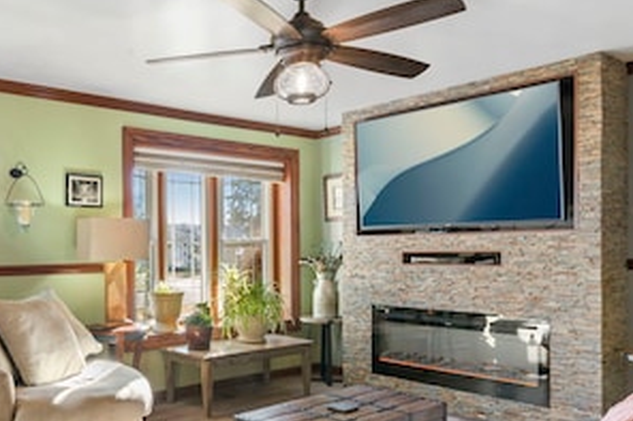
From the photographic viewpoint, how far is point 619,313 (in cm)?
417

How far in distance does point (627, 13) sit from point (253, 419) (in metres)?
2.65

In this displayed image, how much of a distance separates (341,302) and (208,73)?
238cm

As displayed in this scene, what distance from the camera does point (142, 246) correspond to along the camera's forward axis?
406 cm

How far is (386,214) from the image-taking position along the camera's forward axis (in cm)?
492

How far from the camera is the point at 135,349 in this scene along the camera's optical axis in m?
3.95

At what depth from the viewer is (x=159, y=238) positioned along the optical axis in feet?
16.2

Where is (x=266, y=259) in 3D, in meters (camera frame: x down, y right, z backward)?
(0.46, -0.49, -5.75)

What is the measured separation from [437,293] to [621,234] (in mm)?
1126

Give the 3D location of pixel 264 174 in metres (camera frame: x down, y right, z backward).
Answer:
(-0.31, -0.50, -5.59)

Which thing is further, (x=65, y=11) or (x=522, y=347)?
(x=522, y=347)

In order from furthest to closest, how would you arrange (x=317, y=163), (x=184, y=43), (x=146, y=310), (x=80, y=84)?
(x=317, y=163), (x=146, y=310), (x=80, y=84), (x=184, y=43)

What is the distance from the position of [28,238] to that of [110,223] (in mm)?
548

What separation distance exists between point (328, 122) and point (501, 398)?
2.66 meters

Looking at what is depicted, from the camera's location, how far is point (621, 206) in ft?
14.0

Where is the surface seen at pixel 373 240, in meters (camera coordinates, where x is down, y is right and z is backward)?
(0.24, 0.39, -5.00)

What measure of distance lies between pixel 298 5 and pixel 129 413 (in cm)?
203

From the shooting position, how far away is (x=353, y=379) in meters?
5.02

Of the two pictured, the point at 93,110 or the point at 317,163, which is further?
the point at 317,163

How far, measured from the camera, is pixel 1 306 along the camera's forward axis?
298 cm

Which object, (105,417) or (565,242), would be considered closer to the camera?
(105,417)

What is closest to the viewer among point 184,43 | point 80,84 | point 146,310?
point 184,43

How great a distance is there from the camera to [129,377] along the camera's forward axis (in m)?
3.03
